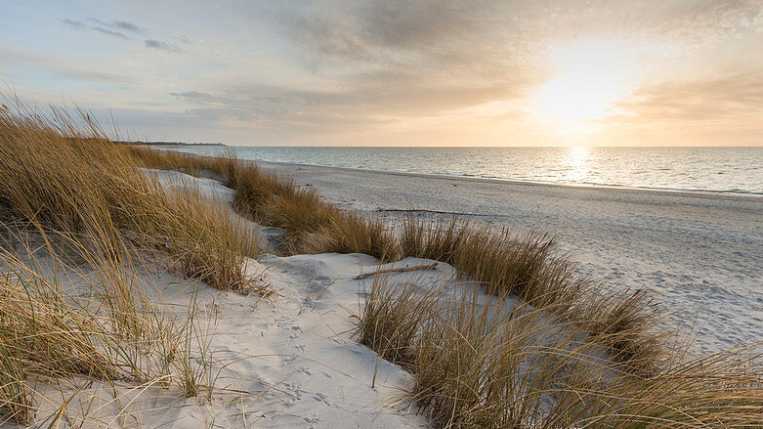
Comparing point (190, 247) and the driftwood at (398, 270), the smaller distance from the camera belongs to point (190, 247).
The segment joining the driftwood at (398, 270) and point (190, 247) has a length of 1.88 metres.
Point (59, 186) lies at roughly 3.34 metres from the camera.
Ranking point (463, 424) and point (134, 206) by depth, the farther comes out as point (134, 206).
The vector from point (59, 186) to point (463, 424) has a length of 3.29 metres.
